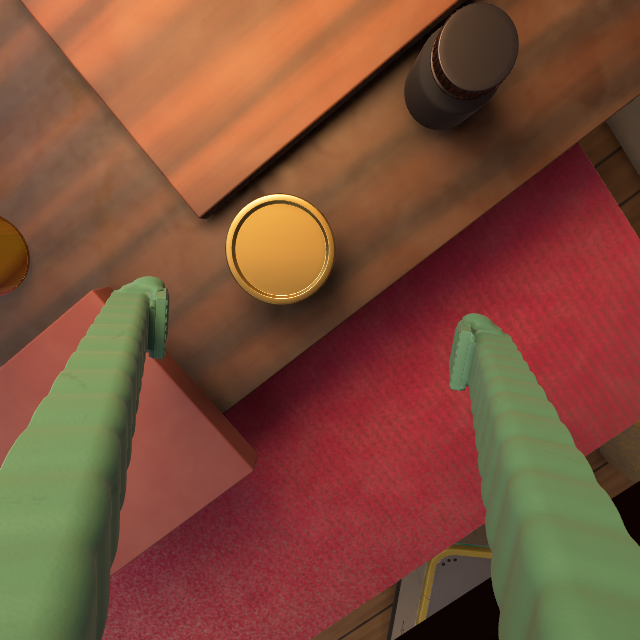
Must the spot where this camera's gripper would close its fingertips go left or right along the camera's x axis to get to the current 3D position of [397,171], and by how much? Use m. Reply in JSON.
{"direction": "right", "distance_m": 0.068}

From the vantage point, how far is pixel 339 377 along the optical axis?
52.9cm

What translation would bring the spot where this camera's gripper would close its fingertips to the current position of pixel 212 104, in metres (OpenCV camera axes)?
(-0.075, -0.167, 0.026)

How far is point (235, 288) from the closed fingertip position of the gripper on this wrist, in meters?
0.10

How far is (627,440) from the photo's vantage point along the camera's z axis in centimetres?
95.2

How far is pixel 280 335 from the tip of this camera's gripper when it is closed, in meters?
0.09

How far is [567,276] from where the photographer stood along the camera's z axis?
0.51 metres

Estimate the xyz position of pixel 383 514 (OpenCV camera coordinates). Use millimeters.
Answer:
(82, 250, 565)

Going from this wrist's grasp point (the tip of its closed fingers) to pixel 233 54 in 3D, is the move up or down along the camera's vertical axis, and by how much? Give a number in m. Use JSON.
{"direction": "up", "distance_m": 0.201}

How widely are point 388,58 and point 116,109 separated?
20.6 centimetres

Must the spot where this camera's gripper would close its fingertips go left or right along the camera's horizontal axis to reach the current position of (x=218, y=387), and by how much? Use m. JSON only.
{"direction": "left", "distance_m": 0.086}

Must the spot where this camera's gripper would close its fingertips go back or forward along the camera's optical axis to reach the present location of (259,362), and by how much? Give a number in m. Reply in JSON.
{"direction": "forward", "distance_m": 0.087}

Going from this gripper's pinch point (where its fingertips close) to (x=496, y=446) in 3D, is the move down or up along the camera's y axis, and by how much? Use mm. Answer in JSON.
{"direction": "down", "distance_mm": 34}

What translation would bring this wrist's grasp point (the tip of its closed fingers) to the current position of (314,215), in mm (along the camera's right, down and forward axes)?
(1, -81, 11)

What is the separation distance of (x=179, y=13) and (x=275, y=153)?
0.12 metres

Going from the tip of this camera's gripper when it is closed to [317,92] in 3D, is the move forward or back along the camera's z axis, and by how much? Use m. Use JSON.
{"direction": "forward", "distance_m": 0.025}

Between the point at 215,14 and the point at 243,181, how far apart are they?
117mm

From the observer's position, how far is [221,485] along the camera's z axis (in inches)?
14.96

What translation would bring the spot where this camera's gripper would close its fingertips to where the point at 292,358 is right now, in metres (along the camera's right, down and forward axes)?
(-0.019, 0.028, 0.086)

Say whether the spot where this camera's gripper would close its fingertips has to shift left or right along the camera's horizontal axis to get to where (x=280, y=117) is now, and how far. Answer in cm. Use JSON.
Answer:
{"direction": "left", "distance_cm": 2.4}
